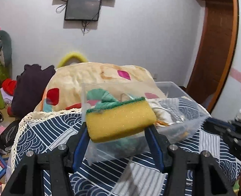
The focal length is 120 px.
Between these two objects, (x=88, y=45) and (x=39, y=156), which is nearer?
(x=39, y=156)

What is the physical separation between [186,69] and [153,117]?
8.023 feet

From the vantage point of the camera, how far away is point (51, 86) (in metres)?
0.53

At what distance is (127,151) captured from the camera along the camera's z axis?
17.9cm

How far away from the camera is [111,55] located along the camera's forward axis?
147.3 cm

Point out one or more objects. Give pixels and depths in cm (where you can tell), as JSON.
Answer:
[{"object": "yellow sponge", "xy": [120, 120], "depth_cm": 10.9}, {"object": "green knit cloth", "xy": [103, 96]}, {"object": "clear plastic bin", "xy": [184, 124]}, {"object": "wooden door", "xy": [213, 48], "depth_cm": 143.9}]

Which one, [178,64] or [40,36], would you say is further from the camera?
[178,64]

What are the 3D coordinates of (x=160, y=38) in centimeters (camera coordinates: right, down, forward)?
(60.6, -89.4, 153.3)

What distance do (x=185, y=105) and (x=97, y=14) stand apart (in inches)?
51.57

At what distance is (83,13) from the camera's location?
1.00 metres

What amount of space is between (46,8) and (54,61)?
70.3 centimetres

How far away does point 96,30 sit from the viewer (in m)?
1.23

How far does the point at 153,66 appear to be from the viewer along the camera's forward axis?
1.78 m

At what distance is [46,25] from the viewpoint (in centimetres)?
97.3

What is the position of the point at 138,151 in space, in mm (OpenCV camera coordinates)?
(32, 93, 190)

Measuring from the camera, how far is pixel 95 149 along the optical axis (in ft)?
0.49

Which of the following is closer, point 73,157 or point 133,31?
point 73,157

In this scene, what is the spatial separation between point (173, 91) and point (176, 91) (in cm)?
1.3
